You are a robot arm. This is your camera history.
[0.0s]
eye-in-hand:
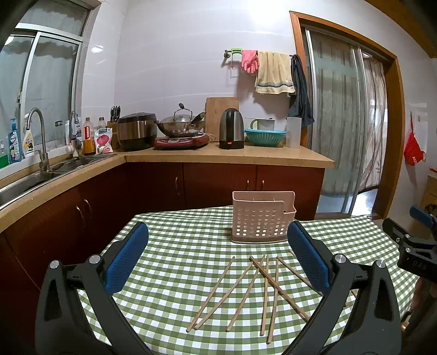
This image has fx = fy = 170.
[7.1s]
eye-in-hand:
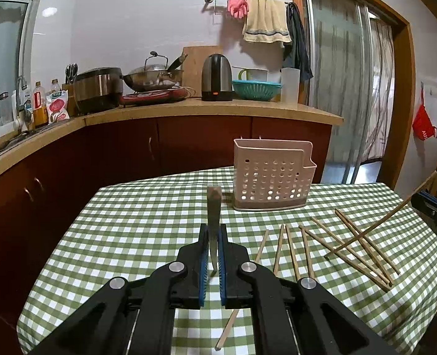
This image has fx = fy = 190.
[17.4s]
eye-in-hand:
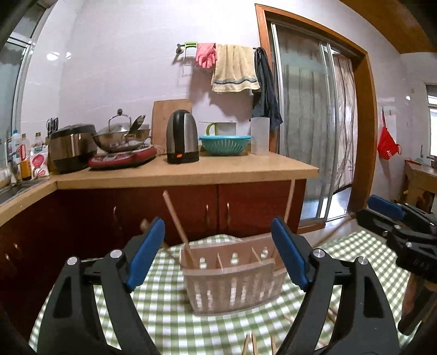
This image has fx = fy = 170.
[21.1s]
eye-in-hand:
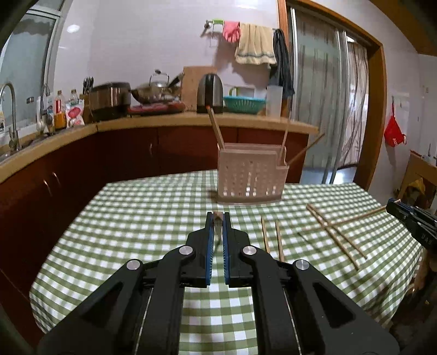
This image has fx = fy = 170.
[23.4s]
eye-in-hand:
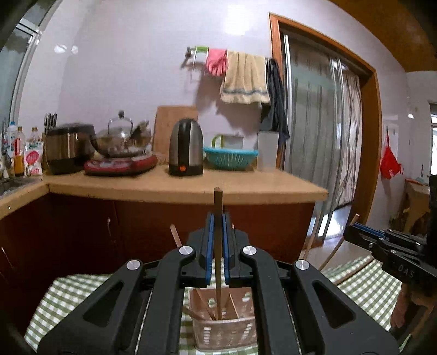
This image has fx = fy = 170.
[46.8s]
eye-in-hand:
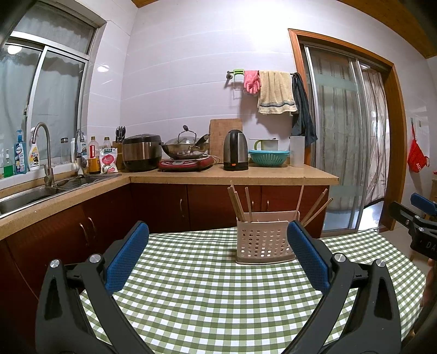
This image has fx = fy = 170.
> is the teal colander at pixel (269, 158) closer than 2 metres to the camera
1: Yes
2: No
1: Yes
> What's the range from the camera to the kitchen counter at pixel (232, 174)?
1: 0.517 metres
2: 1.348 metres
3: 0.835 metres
3: 0.835 metres
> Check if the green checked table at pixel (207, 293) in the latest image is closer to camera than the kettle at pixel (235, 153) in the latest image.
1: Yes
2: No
1: Yes
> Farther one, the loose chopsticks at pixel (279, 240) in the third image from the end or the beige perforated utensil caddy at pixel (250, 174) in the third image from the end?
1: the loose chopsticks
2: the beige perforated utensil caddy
2: the beige perforated utensil caddy
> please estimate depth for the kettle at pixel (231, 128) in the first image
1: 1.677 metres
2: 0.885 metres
2: 0.885 metres
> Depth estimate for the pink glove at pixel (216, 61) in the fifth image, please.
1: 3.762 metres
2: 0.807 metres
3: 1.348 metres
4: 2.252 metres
2: 0.807 metres
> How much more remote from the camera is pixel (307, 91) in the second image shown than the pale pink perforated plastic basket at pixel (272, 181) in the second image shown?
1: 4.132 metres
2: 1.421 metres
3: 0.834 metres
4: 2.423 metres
3: 0.834 metres
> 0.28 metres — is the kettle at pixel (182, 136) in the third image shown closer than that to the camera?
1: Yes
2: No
2: No
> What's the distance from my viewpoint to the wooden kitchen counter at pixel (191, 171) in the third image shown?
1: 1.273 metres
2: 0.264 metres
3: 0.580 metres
3: 0.580 metres
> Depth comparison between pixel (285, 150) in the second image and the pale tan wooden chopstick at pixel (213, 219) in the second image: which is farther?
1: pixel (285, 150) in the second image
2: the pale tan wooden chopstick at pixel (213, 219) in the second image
1: pixel (285, 150) in the second image
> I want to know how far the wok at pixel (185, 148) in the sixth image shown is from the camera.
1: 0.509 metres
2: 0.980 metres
2: 0.980 metres
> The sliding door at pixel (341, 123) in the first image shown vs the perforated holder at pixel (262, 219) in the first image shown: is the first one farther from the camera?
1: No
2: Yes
2: Yes
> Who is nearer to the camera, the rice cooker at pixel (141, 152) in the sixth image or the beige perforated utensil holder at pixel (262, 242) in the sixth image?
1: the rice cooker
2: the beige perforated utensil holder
2: the beige perforated utensil holder
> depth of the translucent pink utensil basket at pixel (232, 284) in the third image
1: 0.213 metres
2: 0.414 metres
1: 0.213 metres
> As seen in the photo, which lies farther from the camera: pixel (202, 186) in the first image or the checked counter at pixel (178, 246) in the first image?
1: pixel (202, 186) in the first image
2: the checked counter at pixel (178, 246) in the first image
1: pixel (202, 186) in the first image
